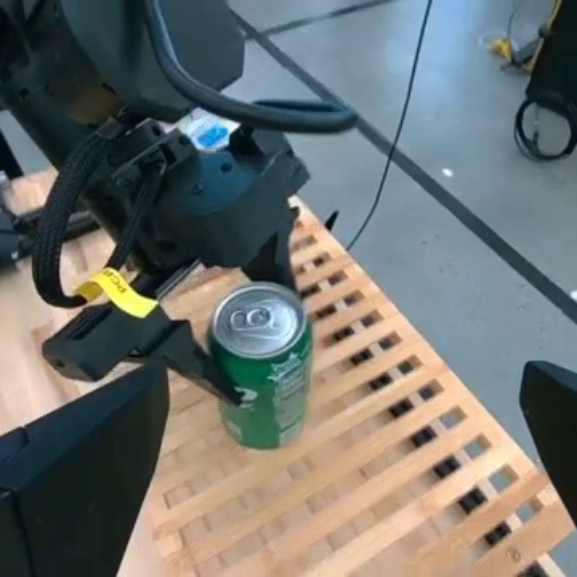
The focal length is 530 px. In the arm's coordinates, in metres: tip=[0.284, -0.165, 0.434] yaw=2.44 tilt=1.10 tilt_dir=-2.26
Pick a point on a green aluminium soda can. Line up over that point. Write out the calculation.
Green aluminium soda can: at (262, 334)
Going straight down, the gripper lands: below the picture
Error right in the picture ≈ -0.038 m
Error up in the picture ≈ 0.124 m
Picture right, in the arm's axes = (cos(yaw), sin(yaw)) = (cos(2.44), sin(2.44)) = (-0.764, 0.645)
Picture up, in the arm's axes = (-sin(yaw), cos(yaw)) = (-0.645, -0.764)
Move = error right × picture right + error up × picture up = -0.038 × (-0.764, 0.645) + 0.124 × (-0.645, -0.764) = (-0.051, -0.119) m
New position = tip + move = (0.284, -0.165) + (-0.051, -0.119) = (0.233, -0.284) m
Length of the move = √((-0.051)² + (-0.119)²) = 0.129 m
Already lined up (within 0.02 m)? 0.129 ≥ 0.02, so no
